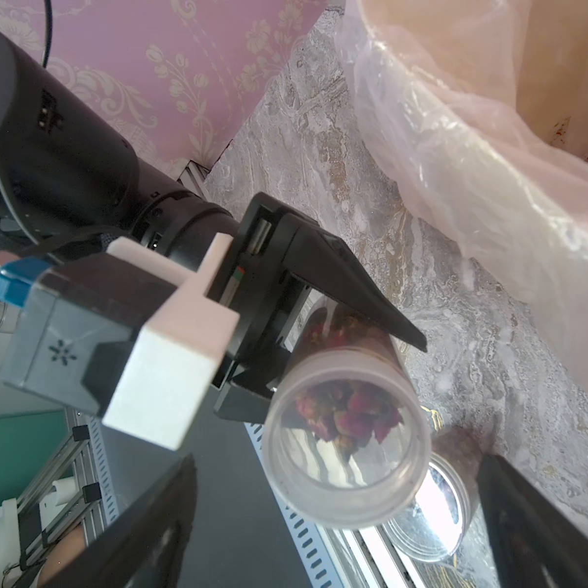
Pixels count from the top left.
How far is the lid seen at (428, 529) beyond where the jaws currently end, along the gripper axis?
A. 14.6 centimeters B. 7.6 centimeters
B.
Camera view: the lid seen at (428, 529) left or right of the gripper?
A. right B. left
A.
